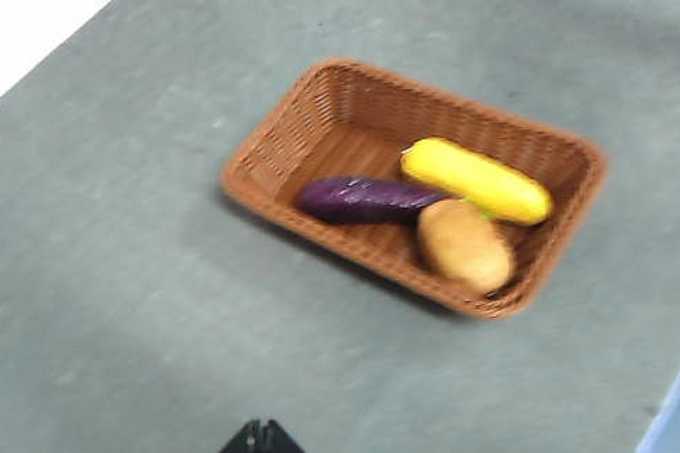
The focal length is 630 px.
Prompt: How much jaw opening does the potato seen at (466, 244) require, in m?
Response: 0.094 m

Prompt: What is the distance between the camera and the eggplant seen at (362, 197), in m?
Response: 0.558 m

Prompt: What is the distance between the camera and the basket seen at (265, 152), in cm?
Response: 61.2 cm

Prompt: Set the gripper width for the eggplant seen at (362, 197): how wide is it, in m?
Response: 0.040 m

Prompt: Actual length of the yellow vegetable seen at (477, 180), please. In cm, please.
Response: 13.8 cm

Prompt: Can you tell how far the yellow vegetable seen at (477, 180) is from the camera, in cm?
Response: 56.1 cm

